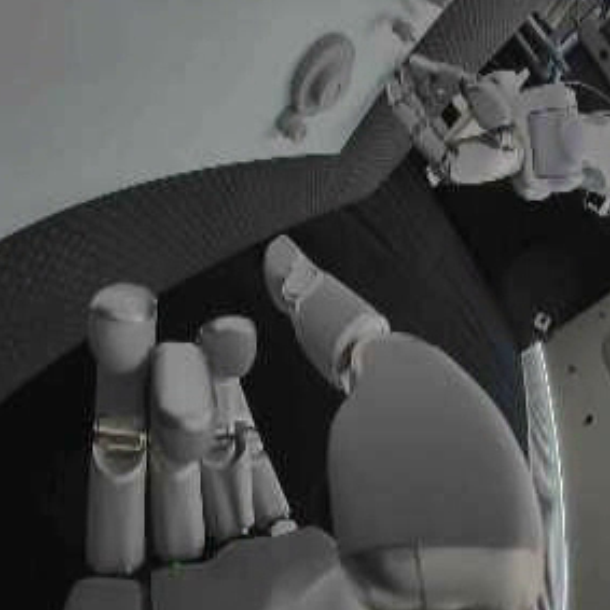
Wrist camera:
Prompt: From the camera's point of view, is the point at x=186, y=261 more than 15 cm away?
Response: yes

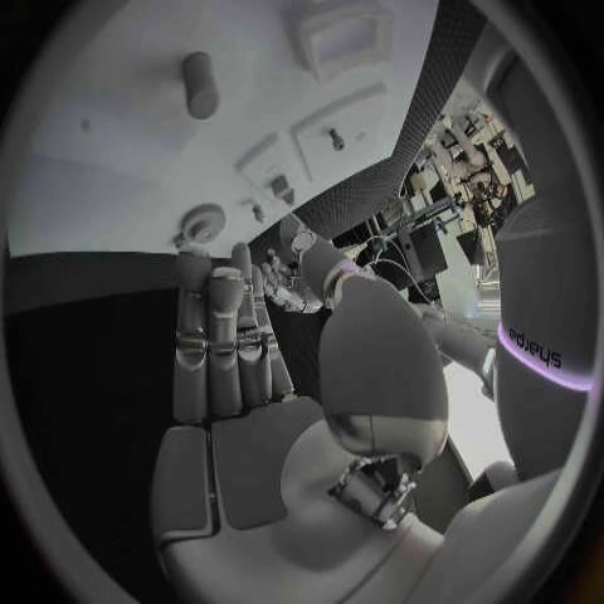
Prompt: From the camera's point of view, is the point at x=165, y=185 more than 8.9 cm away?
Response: yes

